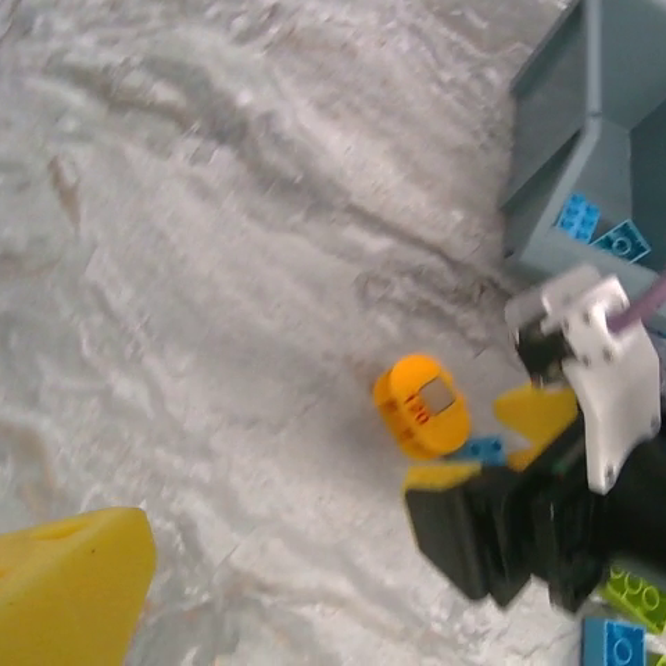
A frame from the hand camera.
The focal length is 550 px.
Lining up the fingers on the blue brick at x=612, y=644 means moving them 12 centimeters to the right and 24 centimeters down.
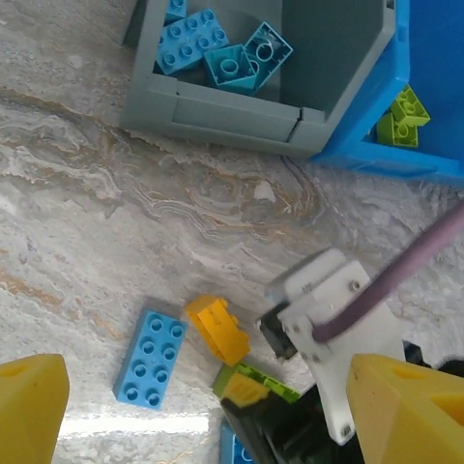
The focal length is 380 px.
Lining up the fingers on the grey bin at x=337, y=38 means moving them 9 centimeters to the right and 8 centimeters up.
